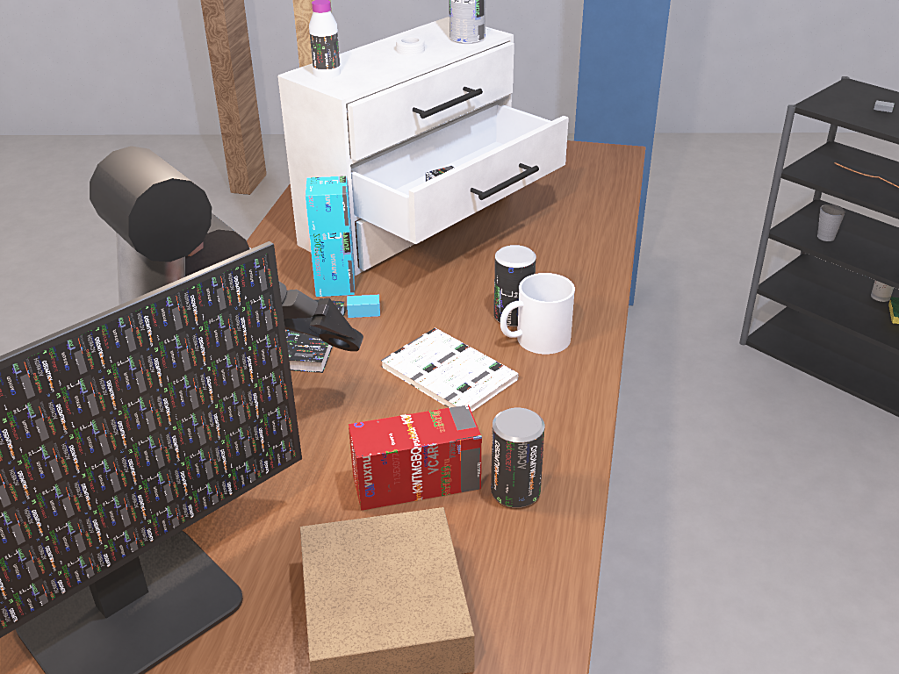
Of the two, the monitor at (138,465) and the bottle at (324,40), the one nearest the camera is the monitor.
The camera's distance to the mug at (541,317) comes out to 1.5 meters.
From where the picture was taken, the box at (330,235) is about 1.6 meters away.
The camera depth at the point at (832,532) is 2.4 meters.
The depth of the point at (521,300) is 1.5 meters.
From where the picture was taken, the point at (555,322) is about 1.5 meters away.
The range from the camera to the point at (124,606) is 1.1 meters.
